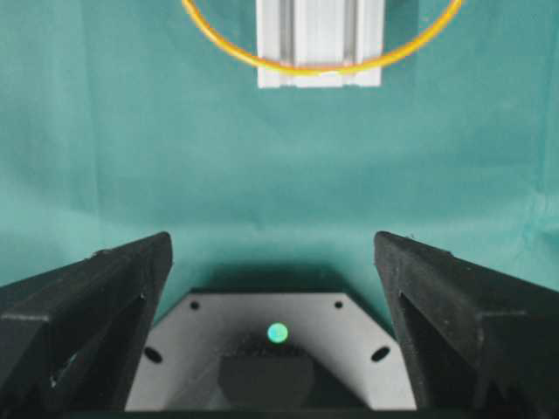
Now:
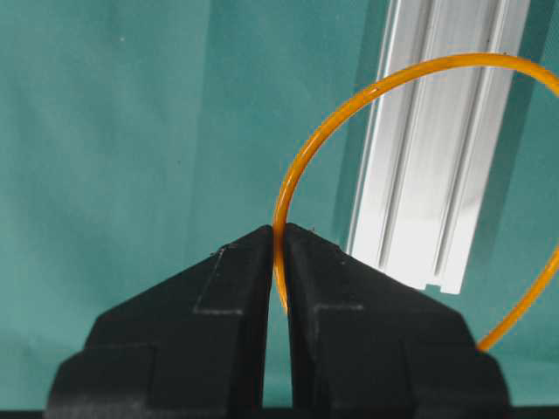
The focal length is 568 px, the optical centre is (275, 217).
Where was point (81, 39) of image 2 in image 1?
out of view
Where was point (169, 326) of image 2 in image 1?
on the gripper
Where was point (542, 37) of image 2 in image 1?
out of view
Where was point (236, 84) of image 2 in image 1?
out of view
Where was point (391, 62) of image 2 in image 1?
out of view
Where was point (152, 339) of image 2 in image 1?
on the gripper
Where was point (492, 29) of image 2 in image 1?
out of view
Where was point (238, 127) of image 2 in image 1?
out of view
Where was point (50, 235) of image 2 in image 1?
out of view
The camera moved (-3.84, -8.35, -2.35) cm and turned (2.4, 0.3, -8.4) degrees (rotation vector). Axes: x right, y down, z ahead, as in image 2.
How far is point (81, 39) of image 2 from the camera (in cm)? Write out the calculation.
In image 1: out of view, so can't triangulate
Estimated depth ≈ 28.9 cm
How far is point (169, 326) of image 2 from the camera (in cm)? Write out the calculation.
In image 1: it moves with the camera, so can't triangulate
Estimated depth ≈ 8.0 cm
